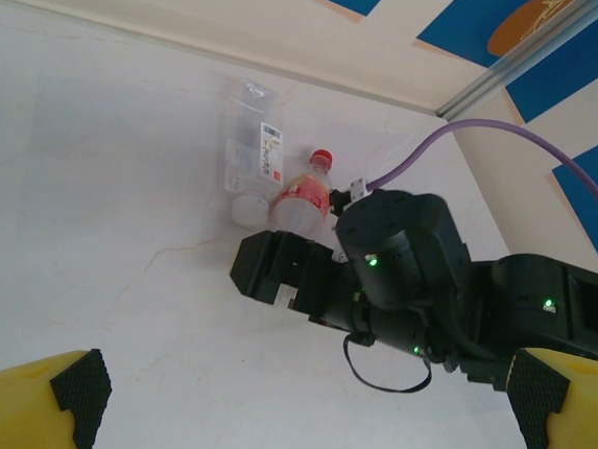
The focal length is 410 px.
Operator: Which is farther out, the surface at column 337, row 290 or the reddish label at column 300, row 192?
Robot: The reddish label at column 300, row 192.
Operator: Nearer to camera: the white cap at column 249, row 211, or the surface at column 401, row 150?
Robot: The white cap at column 249, row 211.
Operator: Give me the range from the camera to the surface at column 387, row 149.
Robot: About 29.0 inches.
